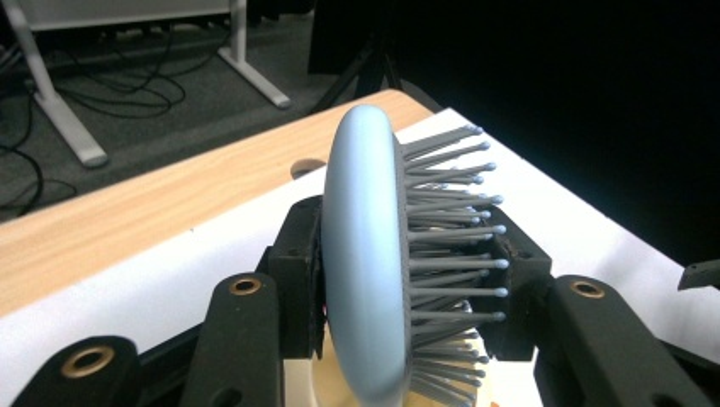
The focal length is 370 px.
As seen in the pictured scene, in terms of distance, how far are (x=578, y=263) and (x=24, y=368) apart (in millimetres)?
456

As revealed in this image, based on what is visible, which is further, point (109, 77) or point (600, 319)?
point (109, 77)

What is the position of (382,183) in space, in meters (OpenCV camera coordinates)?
(0.005, -0.004, 0.079)

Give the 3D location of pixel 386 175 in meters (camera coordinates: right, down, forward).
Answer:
(0.006, -0.006, 0.081)

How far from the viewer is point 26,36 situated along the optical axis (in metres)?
1.105

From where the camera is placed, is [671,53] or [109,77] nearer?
[671,53]

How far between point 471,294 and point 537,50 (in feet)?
3.992

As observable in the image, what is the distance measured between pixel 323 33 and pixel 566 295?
1.569 m

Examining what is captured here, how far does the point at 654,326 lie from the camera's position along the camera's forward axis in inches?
13.70

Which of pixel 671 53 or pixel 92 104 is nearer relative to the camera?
pixel 671 53

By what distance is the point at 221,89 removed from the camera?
1.575 meters

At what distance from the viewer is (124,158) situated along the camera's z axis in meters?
1.209

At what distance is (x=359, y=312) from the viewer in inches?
2.86

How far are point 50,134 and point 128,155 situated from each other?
0.838 feet

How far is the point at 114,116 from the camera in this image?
52.14 inches

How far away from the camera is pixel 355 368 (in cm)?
7.5

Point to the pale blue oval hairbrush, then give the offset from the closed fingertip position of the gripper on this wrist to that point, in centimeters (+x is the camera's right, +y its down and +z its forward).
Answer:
(365,262), offset (-0.8, 0.4, -4.1)

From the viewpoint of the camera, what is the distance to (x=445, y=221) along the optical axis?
0.094 m
